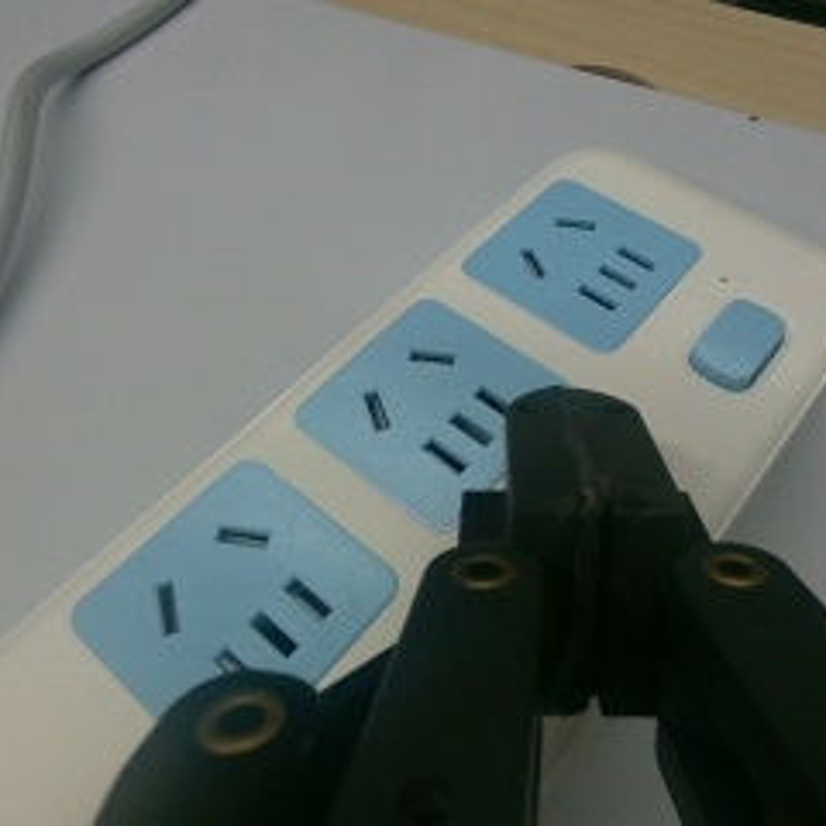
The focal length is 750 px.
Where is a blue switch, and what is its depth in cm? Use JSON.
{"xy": [738, 339], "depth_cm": 12.8}
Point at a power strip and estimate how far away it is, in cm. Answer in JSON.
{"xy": [294, 569], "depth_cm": 10.7}
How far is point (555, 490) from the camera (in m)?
0.080
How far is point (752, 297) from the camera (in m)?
0.135
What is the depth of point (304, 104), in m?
0.217
